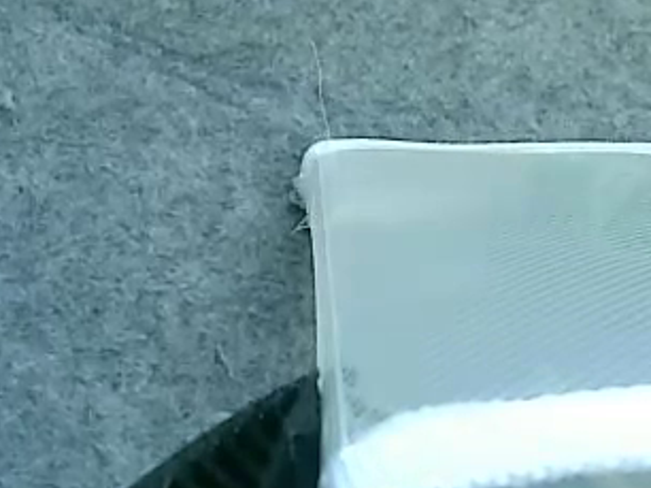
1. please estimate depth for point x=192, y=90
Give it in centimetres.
29.2 centimetres
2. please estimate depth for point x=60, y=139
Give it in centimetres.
29.1 centimetres
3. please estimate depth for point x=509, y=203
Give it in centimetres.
28.3 centimetres
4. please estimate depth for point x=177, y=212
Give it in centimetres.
28.9 centimetres
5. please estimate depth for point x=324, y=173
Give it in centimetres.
28.3 centimetres
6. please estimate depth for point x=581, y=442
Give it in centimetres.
10.2 centimetres
